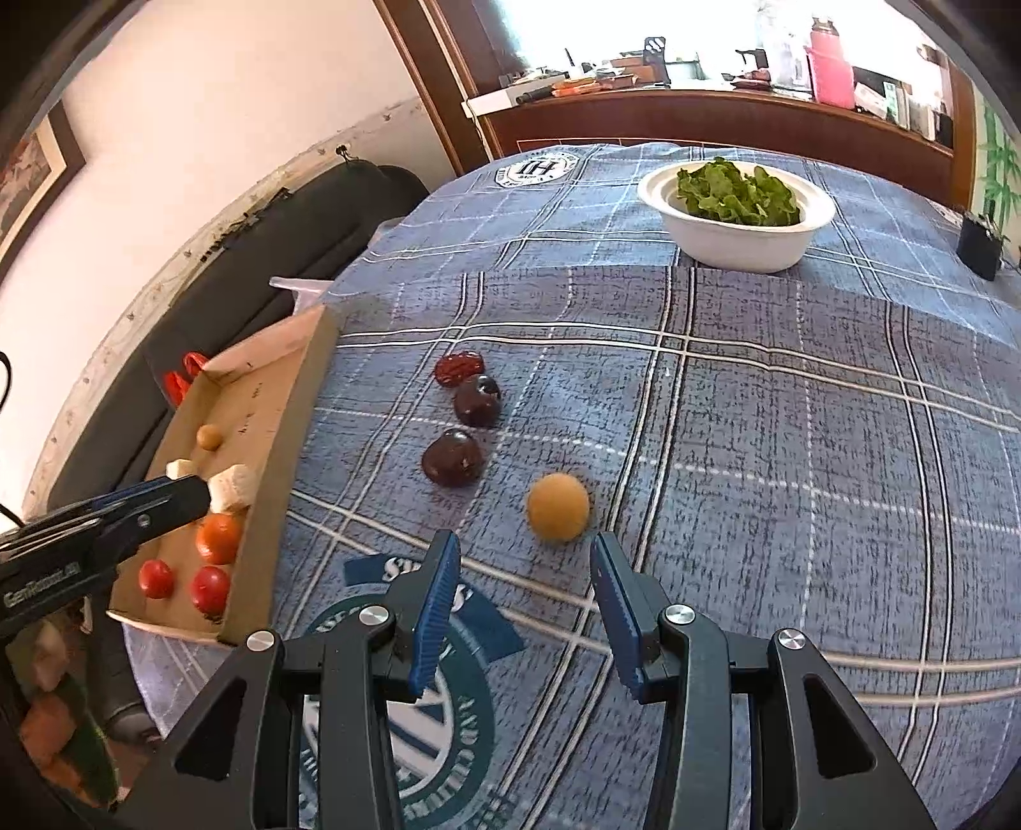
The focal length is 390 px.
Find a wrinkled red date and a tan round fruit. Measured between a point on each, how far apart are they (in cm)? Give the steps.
Wrinkled red date: at (459, 368), depth ≈ 23.0 cm
Tan round fruit: at (558, 506), depth ≈ 15.2 cm
Offset in the image plane ≈ 8.6 cm
Depth offset = 23.0 - 15.2 = 7.8 cm
Distance = √(offset in the image plane² + depth offset²) = √(8.6² + 7.8²) = 11.6 cm
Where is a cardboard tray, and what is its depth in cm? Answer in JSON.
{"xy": [299, 409], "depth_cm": 25.8}
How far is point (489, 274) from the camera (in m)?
0.28
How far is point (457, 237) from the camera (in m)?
0.40
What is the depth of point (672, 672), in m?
0.06
